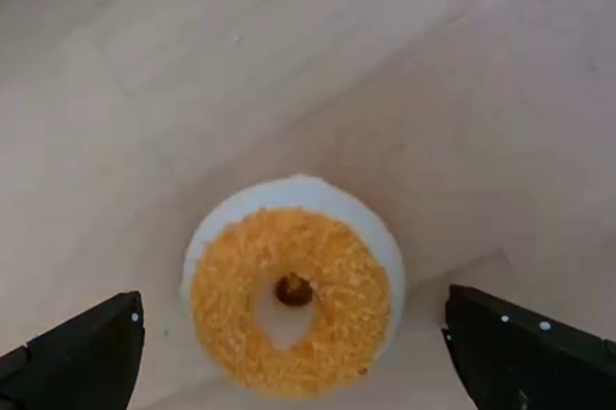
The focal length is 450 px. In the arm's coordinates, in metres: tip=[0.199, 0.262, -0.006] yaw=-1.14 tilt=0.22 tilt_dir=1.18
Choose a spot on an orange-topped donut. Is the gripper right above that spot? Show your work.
Orange-topped donut: at (290, 300)
Spot straight below the gripper: (290, 299)
Offset right in the picture ≈ 0.002 m
Offset up in the picture ≈ 0.006 m
Picture right, in the arm's axes = (cos(yaw), sin(yaw)) = (cos(-1.14), sin(-1.14)) = (0.418, -0.909)
Picture up, in the arm's axes = (-sin(yaw), cos(yaw)) = (0.909, 0.418)
Move = offset right × picture right + offset up × picture up = 0.002 × (0.418, -0.909) + 0.006 × (0.909, 0.418) = (0.006, 0.001) m
New position = tip + move = (0.199, 0.262) + (0.006, 0.001) = (0.205, 0.263) m
Distance to move = √(0.006² + 0.001²) = 0.006 m
Lined up (within 0.02 m)? 0.006 < 0.02, so yes
